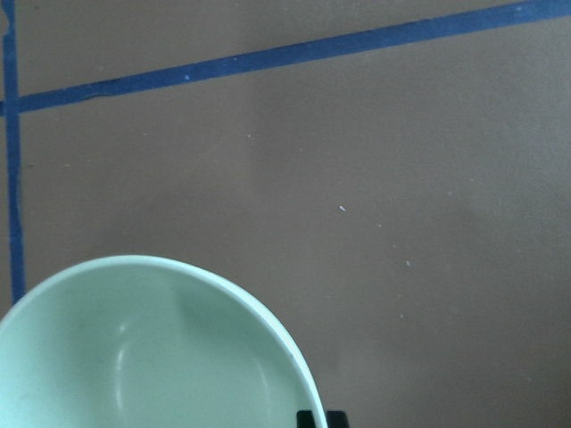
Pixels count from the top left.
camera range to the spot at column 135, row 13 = 230 millimetres
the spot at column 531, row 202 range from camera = 184 millimetres
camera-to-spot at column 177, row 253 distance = 217 millimetres
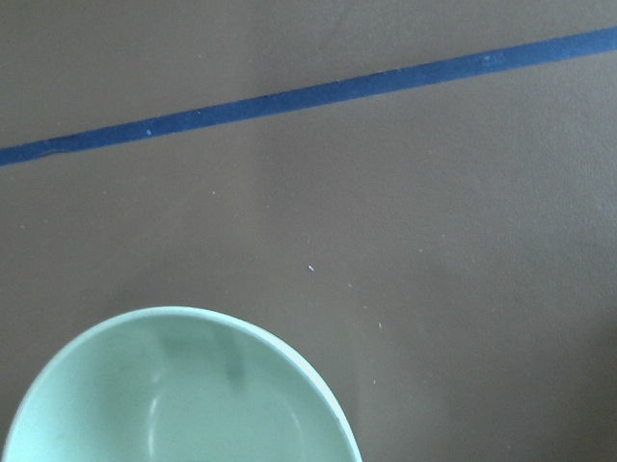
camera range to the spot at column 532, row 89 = 192 millimetres
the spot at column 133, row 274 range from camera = 221 millimetres
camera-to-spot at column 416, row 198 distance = 198 millimetres
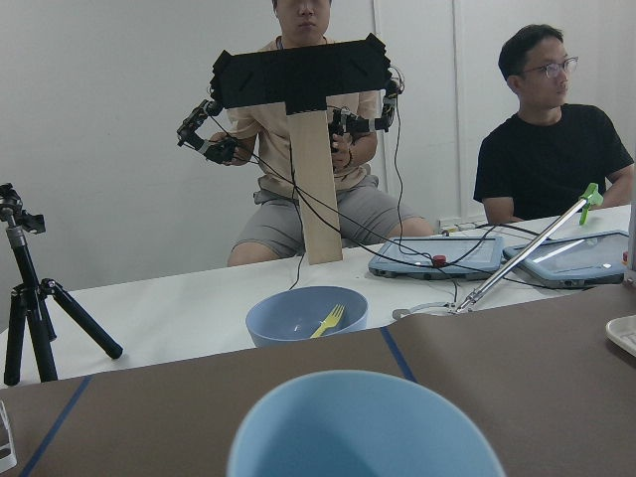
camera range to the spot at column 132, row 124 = 2261 millimetres
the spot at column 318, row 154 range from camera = 1164 millimetres
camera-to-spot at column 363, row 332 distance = 630 millimetres
